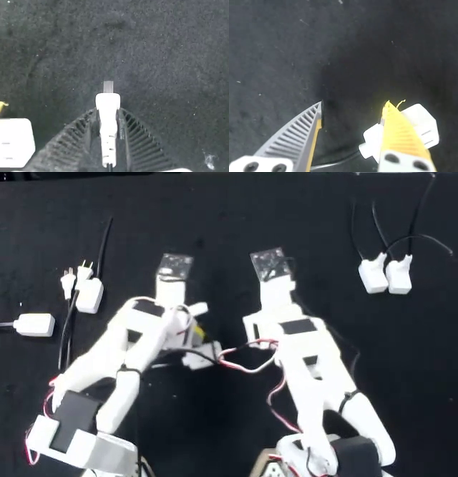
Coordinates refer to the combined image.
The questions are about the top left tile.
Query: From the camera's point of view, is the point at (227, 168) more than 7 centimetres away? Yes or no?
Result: yes
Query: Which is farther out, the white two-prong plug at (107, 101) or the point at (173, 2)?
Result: the point at (173, 2)
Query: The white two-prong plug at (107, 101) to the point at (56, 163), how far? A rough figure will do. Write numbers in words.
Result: five centimetres
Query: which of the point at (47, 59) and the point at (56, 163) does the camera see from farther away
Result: the point at (47, 59)
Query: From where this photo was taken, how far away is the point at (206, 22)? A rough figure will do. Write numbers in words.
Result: fifteen centimetres
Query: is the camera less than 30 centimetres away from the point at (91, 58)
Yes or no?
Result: yes
